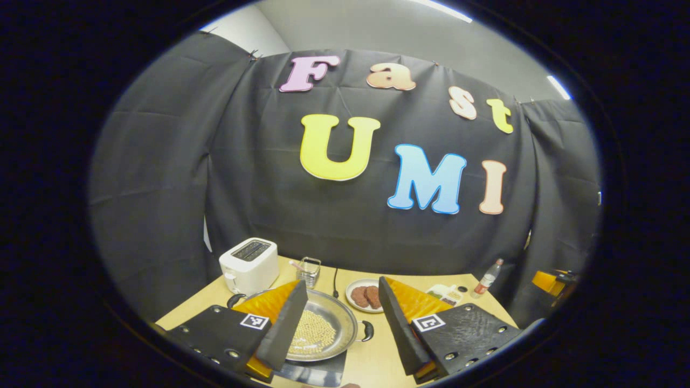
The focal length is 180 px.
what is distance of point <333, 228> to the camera 75.7 centimetres
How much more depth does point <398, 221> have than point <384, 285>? 61.5 centimetres
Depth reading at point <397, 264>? 76.2 centimetres
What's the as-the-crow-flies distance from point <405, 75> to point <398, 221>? 85.4 centimetres
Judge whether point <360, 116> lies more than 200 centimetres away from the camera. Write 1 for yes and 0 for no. 0
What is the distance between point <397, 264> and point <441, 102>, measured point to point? 95.7 centimetres
